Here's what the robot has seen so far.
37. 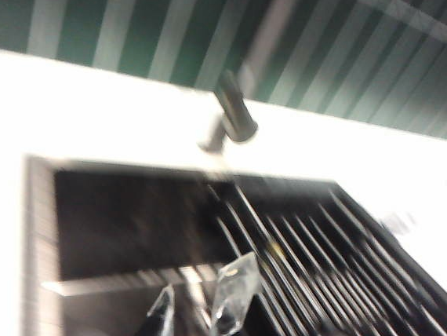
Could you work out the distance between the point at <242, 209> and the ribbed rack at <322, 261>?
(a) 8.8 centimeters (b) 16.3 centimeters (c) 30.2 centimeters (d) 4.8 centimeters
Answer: (b) 16.3 centimeters
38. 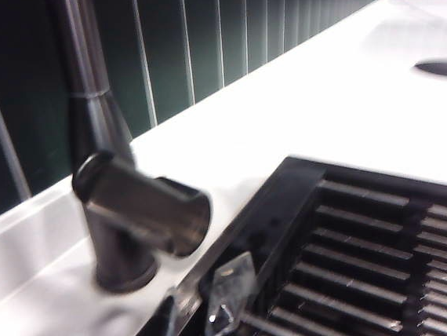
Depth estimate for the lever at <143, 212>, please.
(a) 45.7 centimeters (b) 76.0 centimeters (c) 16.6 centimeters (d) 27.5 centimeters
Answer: (c) 16.6 centimeters
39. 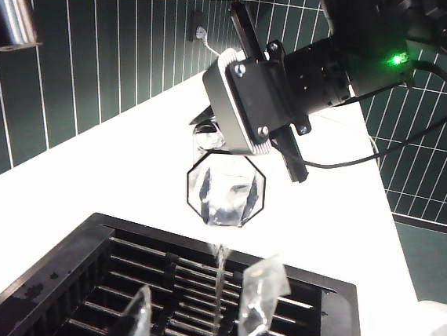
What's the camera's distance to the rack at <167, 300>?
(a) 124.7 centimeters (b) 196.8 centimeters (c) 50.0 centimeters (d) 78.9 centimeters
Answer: (c) 50.0 centimeters
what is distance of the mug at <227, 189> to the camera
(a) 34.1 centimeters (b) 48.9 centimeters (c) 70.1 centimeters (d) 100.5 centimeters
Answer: (a) 34.1 centimeters
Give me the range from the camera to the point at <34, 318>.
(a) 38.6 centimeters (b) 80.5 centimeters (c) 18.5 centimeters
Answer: (a) 38.6 centimeters
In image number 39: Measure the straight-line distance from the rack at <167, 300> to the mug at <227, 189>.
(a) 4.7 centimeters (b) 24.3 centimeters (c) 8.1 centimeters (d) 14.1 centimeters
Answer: (b) 24.3 centimeters
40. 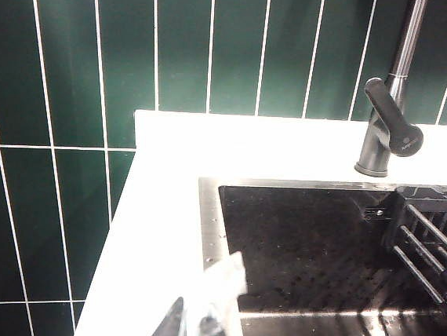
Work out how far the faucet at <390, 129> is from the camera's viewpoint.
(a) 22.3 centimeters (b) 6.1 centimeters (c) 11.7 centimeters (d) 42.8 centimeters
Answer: (d) 42.8 centimeters
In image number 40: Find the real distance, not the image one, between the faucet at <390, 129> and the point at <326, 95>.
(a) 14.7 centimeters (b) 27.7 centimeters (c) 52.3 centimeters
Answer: (a) 14.7 centimeters
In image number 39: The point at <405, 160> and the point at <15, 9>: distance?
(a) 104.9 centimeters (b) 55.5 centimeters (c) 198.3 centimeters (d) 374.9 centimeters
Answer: (c) 198.3 centimeters
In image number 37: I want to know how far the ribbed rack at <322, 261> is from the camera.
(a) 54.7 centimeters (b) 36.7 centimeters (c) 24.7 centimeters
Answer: (a) 54.7 centimeters
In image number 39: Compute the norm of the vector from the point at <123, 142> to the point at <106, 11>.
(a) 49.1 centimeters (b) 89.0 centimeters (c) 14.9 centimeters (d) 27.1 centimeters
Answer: (d) 27.1 centimeters
